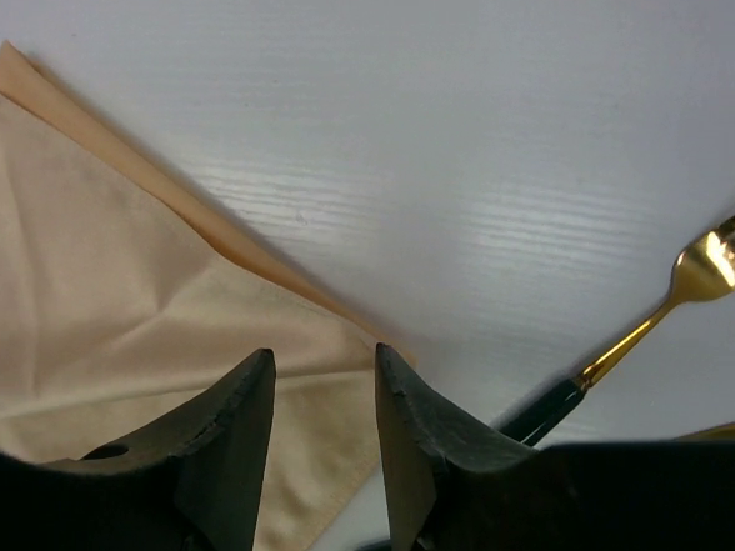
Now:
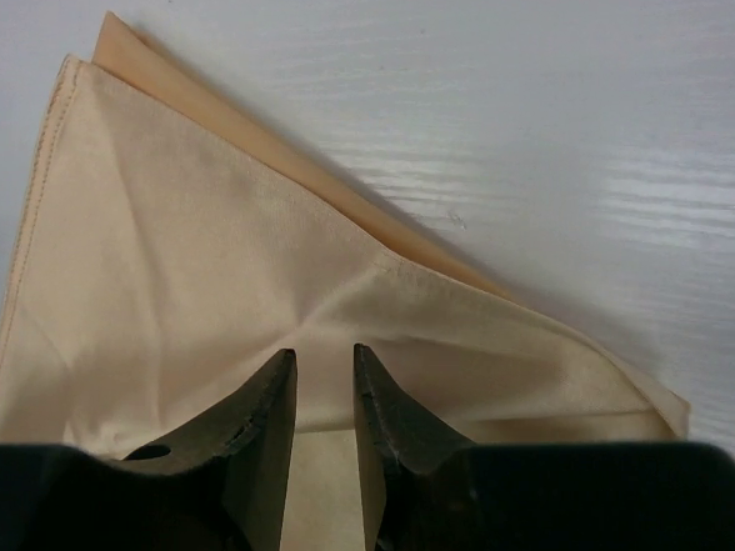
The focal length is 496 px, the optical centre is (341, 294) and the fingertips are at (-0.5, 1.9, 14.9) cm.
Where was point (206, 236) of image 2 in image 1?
[85, 238]
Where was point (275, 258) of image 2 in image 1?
[142, 258]
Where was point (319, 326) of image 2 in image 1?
[174, 313]
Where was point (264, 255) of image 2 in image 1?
[134, 256]
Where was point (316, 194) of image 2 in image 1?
[176, 211]
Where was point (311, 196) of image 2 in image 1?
[171, 213]
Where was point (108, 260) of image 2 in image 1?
out of view
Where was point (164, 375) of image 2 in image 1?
[40, 353]
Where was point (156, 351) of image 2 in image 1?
[34, 333]
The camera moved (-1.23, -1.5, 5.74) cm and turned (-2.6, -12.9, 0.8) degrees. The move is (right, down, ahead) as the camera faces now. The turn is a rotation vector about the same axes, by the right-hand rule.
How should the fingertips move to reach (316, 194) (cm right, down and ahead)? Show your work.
Same point in image 1: (176, 211)
Lens distortion: too large to triangulate
Estimated depth ≈ 17.2 cm
Right of the camera = (x − centre x) × depth / focal length = (316 − 341) × 17.2 / 496 = -0.9 cm
Down from the camera = (y − centre y) × depth / focal length = (194 − 294) × 17.2 / 496 = -3.5 cm
Offset = (right, down, depth) − fingertips = (-0.9, -3.5, 17.2) − (-0.5, 1.9, 14.9) = (-0.4, -5.4, 2.3) cm
Between the fingers? no
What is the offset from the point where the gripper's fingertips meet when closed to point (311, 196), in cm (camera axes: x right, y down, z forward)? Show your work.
Same point in image 1: (171, 213)
Lens distortion: too large to triangulate
Estimated depth ≈ 17.2 cm
Right of the camera = (x − centre x) × depth / focal length = (311 − 341) × 17.2 / 496 = -1.0 cm
Down from the camera = (y − centre y) × depth / focal length = (196 − 294) × 17.2 / 496 = -3.4 cm
Offset = (right, down, depth) − fingertips = (-1.0, -3.4, 17.2) − (-0.5, 1.9, 14.9) = (-0.5, -5.3, 2.3) cm
Between the fingers? no
